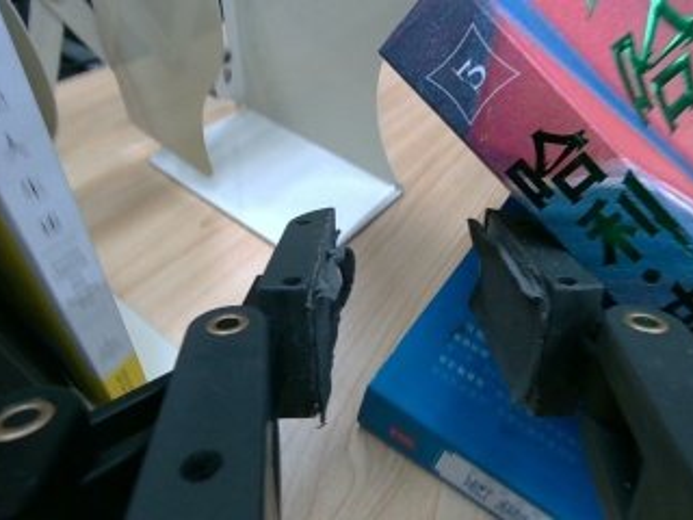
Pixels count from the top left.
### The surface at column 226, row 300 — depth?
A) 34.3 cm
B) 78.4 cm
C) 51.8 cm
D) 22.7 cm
D

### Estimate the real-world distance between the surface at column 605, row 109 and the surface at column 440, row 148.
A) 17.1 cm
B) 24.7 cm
B

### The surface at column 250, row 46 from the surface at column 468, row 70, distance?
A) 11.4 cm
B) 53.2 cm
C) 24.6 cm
C

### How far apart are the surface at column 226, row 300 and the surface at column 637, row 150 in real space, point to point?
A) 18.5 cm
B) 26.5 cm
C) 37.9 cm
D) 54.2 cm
A

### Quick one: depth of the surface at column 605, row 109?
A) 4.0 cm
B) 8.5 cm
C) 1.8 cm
B

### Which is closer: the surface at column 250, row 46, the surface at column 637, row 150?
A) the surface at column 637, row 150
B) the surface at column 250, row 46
A

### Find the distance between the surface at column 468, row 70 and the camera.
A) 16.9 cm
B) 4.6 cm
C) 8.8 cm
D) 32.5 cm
C

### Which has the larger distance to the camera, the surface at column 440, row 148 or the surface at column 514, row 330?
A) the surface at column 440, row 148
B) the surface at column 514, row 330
A

